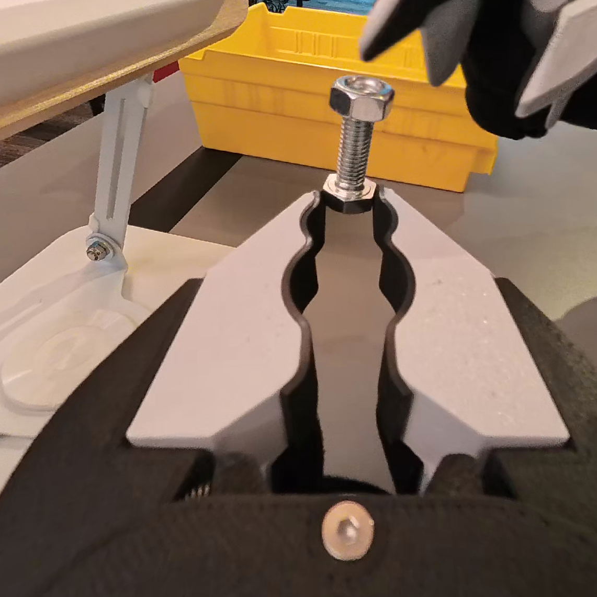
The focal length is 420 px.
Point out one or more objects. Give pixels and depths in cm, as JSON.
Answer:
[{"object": "silver bolt", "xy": [351, 141], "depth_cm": 11.9}, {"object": "hex nut", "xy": [360, 98], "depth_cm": 10.6}, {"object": "yellow bin", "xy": [283, 84], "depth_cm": 34.3}]

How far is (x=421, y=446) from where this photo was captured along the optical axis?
74 mm

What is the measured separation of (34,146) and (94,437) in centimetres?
221.0

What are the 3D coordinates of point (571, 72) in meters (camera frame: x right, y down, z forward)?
(0.070, -0.058, 0.093)

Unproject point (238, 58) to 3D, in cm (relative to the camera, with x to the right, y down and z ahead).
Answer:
(-4.9, -20.3, 33.7)

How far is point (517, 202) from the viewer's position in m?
0.364

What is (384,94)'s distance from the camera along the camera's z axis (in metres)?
0.107

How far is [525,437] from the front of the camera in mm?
63

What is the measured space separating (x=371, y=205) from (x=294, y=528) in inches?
3.96

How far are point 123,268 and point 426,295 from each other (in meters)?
0.251

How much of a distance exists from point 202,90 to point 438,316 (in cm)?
36.9

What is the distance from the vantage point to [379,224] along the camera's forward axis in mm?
120

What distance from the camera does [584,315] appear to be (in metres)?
0.269

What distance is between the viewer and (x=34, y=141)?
6.272 ft

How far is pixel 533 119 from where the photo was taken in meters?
0.163
